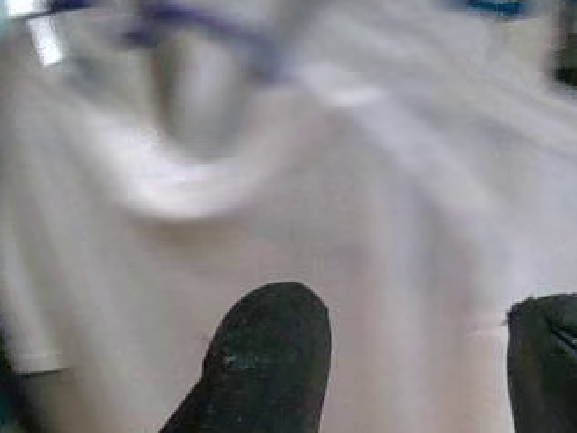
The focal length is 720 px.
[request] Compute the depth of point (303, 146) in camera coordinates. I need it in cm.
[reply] 25.5 centimetres
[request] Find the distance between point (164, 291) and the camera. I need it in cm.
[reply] 37.2 centimetres
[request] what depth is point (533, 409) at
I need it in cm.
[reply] 8.3 centimetres
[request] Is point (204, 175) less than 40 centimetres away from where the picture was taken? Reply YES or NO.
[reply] YES
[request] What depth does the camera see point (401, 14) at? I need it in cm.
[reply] 29.5 centimetres
